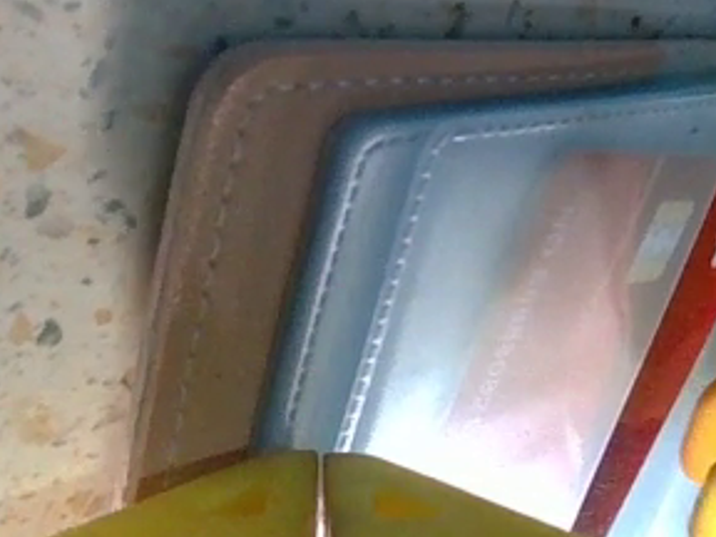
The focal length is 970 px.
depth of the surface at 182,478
About 0.088 metres.
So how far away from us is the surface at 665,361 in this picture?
About 0.135 metres.
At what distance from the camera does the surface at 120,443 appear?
About 0.088 metres.
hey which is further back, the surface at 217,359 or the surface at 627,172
The surface at 627,172.
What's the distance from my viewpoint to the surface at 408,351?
About 0.096 metres.
